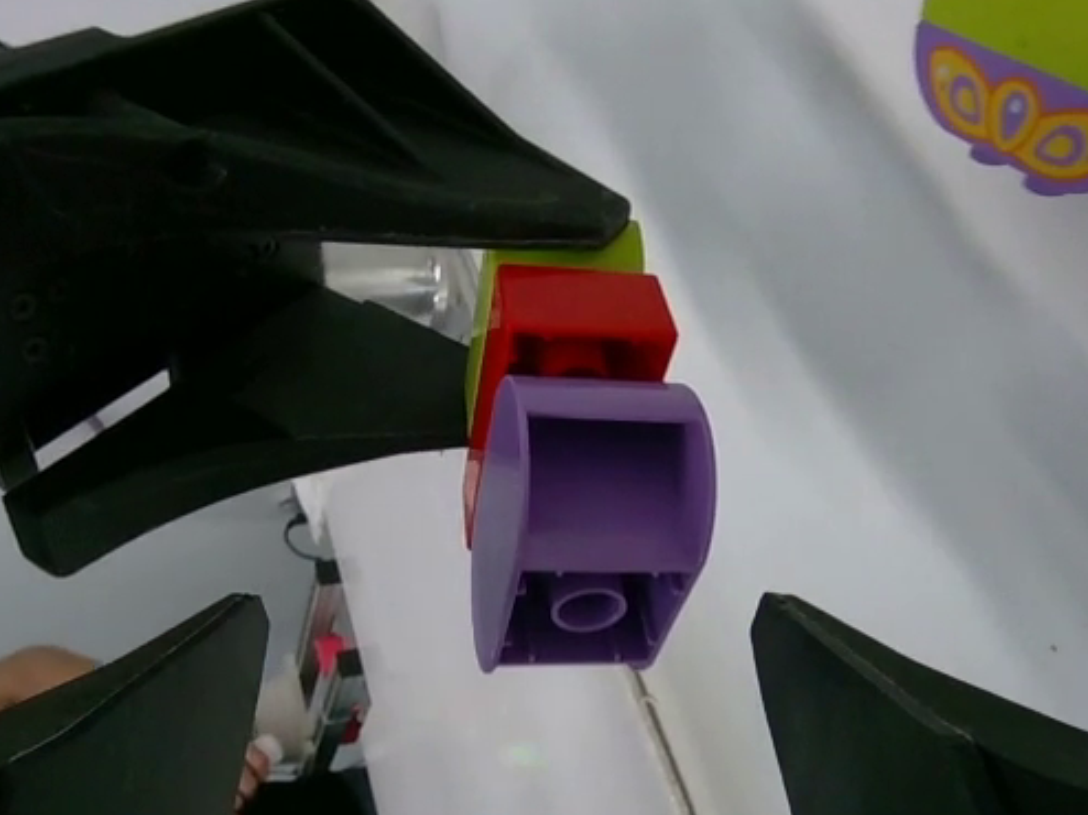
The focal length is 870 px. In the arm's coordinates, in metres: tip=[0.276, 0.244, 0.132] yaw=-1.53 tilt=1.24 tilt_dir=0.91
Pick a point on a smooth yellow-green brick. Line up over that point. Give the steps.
Smooth yellow-green brick: pixel (624, 256)
Where the gripper would land: (571, 604)
Gap right in the image ≈ -0.023 m, after correcting for the viewing angle (in raw pixels, the point is right of the landing spot)
Gap up in the image ≈ 0.061 m
Image right, in the arm's axes = (cos(yaw), sin(yaw)) = (cos(-1.53), sin(-1.53)) = (0.041, -0.999)
Image up, in the arm's axes = (-sin(yaw), cos(yaw)) = (0.999, 0.041)
Move = gap right × image right + gap up × image up = -0.023 × (0.041, -0.999) + 0.061 × (0.999, 0.041) = (0.060, 0.025) m
New position = tip + move = (0.276, 0.244) + (0.060, 0.025) = (0.336, 0.269) m
Distance to move = √(0.060² + 0.025²) = 0.065 m
Lined up to begin with (within 0.02 m)? 0.065 ≥ 0.02, so no
